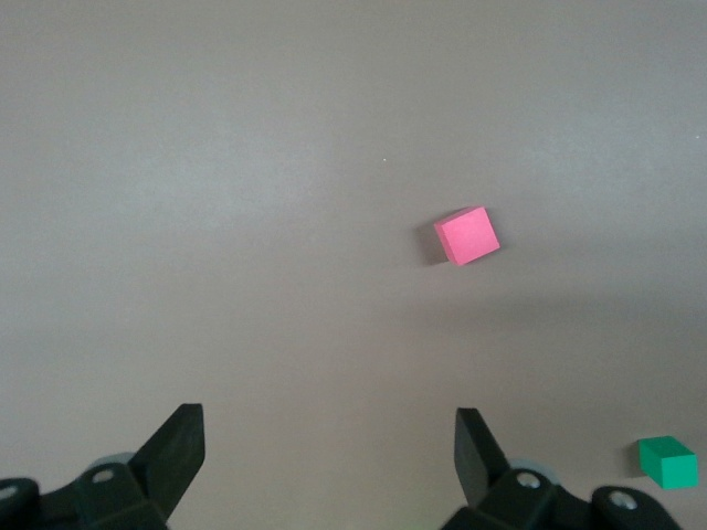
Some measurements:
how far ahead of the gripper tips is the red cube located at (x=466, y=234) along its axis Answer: 397 millimetres
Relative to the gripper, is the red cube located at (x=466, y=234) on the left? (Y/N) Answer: N
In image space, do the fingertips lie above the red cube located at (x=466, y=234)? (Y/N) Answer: N
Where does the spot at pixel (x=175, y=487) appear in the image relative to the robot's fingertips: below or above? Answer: below
